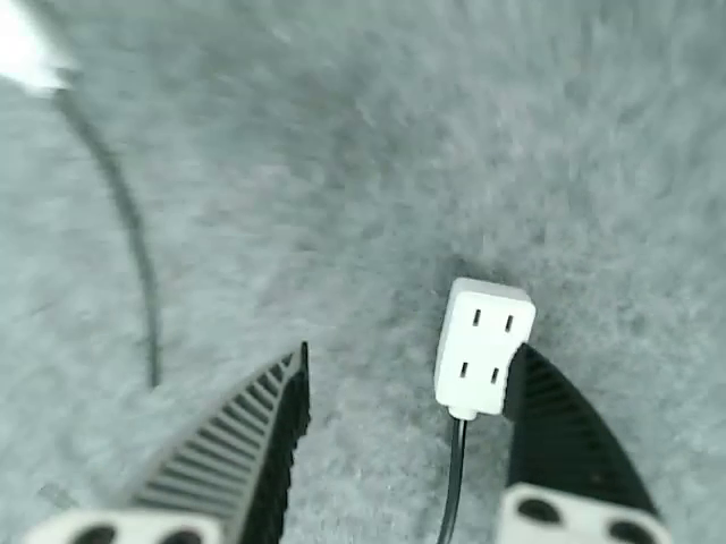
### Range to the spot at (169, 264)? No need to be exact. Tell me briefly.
230 millimeters, roughly.

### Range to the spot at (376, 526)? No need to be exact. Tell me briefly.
246 millimeters, roughly.

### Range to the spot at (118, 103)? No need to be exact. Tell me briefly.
215 millimeters, roughly.

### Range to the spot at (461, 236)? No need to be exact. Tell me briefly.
210 millimeters, roughly.

